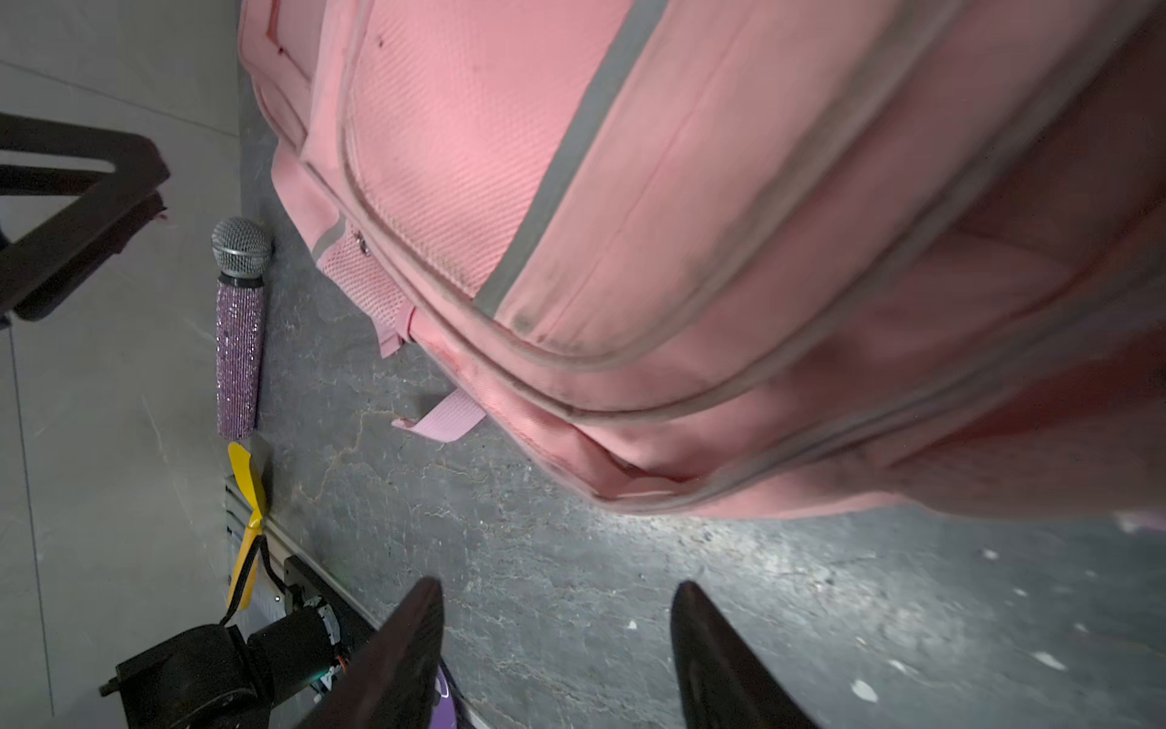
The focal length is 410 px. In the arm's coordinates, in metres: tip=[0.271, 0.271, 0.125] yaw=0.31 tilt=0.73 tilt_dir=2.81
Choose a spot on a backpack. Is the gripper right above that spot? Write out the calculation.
Backpack: pixel (693, 251)
Where the gripper would land: (713, 474)
Gap right in the image ~ 0.015 m (as if seen from straight overhead; perspective puts the point's pixel left of the landing spot)
Gap up in the image ~ 0.079 m
Image right, in the arm's axes = (cos(yaw), sin(yaw)) = (cos(0.31), sin(0.31)) = (0.952, 0.305)
Image up, in the arm's axes = (-sin(yaw), cos(yaw)) = (-0.305, 0.952)
Move = gap right * image right + gap up * image up = 0.015 * (0.952, 0.305) + 0.079 * (-0.305, 0.952) = (-0.010, 0.080) m
Target = tip + move = (0.271, 0.271) + (-0.010, 0.080) = (0.261, 0.351) m
Length of the move = sqrt((-0.010)**2 + 0.080**2) = 0.081 m
Lined up (within 0.02 m)? 0.081 >= 0.02, so no
